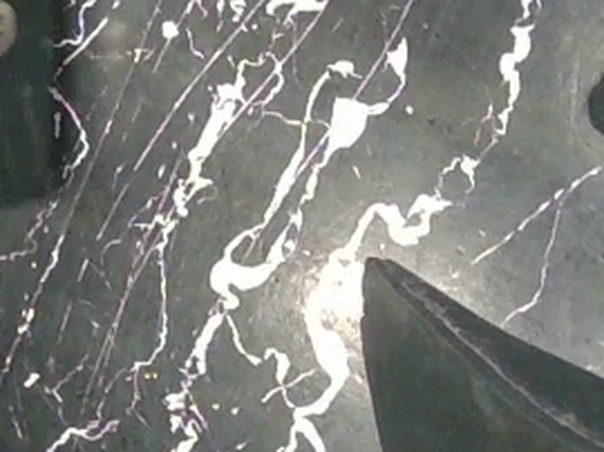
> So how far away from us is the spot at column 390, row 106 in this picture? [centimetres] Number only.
32.5
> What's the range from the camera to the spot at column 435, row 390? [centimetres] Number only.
11.4
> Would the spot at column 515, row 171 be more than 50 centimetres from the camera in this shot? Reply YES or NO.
NO
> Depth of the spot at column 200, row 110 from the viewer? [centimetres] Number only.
34.5
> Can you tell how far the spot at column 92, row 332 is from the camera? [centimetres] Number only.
37.1
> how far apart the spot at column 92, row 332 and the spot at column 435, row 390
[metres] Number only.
0.279
